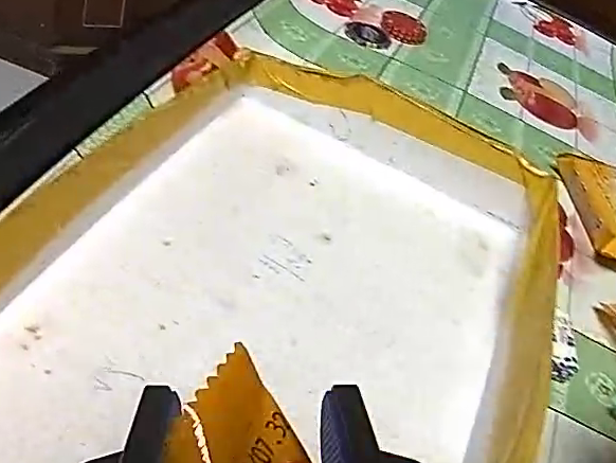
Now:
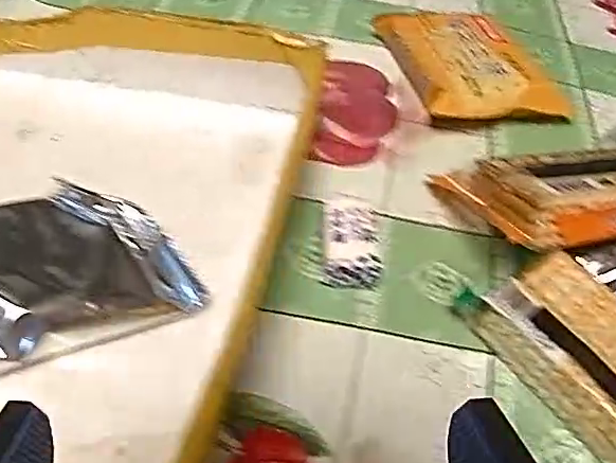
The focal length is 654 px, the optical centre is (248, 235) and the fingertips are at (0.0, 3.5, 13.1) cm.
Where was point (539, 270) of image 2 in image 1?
out of view
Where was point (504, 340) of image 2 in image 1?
out of view
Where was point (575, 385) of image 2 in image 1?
out of view
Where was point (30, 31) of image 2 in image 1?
[299, 76]
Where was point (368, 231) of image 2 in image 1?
[570, 338]
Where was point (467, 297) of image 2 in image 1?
out of view
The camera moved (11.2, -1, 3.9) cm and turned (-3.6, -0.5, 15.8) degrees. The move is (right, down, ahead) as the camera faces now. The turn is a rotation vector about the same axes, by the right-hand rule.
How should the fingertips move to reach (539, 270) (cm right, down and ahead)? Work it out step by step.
In image 1: out of view, so can't triangulate
Depth by eye ≈ 21.6 cm
Right of the camera ≈ 10.3 cm
Down from the camera ≈ 1.3 cm
From the fingertips = (right, down, depth) − fingertips = (10.3, 1.3, 21.6) − (0.0, 3.5, 13.1) = (10.3, -2.2, 8.5) cm
Is that point where the fingertips would close? no
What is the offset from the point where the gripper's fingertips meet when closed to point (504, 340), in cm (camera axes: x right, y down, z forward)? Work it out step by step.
In image 1: out of view, so can't triangulate
Depth by eye ≈ 20.8 cm
Right of the camera ≈ 8.7 cm
Down from the camera ≈ 3.6 cm
From the fingertips = (right, down, depth) − fingertips = (8.7, 3.6, 20.8) − (0.0, 3.5, 13.1) = (8.7, 0.1, 7.7) cm
Is that point where the fingertips would close? no
